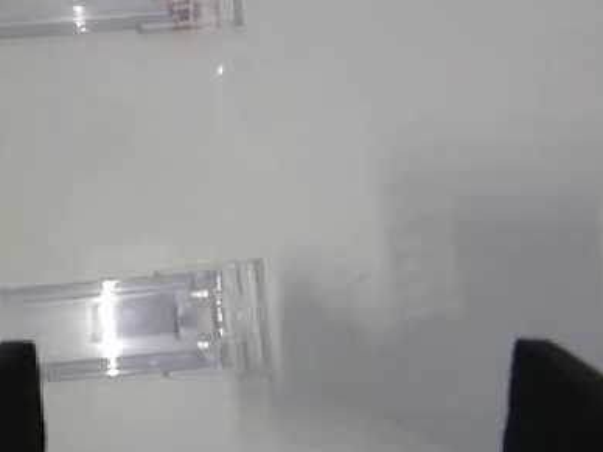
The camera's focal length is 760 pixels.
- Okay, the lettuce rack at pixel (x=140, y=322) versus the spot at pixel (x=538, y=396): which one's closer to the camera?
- Pretty sure it's the spot at pixel (x=538, y=396).
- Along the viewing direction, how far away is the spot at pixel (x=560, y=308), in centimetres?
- 27.2 cm or so.
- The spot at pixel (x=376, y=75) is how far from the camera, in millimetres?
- It's about 277 mm away.
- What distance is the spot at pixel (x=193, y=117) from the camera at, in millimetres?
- Depth: 276 mm.
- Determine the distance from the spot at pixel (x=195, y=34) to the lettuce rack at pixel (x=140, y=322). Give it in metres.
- approx 0.107 m
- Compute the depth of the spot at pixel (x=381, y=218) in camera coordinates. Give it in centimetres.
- Close to 27.4 cm.
